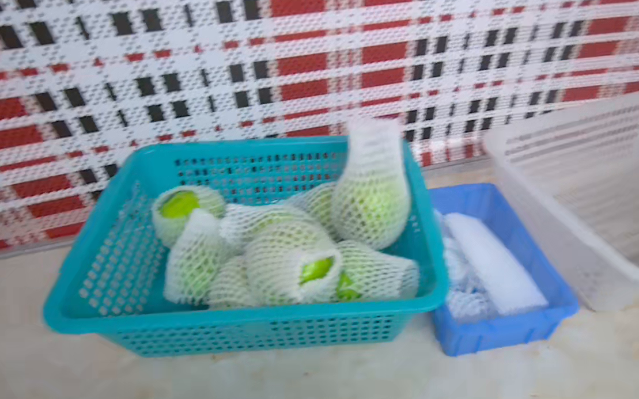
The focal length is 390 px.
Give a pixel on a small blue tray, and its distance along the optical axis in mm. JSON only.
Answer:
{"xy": [498, 333], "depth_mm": 359}

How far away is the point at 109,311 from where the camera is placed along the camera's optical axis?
15.50 inches

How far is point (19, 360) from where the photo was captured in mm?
421

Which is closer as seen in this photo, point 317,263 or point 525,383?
point 317,263

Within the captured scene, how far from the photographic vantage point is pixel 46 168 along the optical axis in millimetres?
531

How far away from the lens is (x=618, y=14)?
589mm

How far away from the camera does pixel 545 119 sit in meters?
0.519

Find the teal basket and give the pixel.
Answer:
[240,327]

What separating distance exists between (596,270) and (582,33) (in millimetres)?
400

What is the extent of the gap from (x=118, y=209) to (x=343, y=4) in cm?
34.9

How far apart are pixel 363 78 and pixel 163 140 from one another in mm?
288

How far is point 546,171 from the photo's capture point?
1.790 ft

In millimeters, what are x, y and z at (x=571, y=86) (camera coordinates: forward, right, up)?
(653, 428, 177)

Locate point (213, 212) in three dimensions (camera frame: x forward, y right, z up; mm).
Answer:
(466, -122, -17)

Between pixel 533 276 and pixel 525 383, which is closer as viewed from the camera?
pixel 525 383

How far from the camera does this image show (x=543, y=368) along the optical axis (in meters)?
0.368

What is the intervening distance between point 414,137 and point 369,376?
0.397 meters

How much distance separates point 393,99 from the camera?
23.71 inches

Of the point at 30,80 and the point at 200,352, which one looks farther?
the point at 30,80
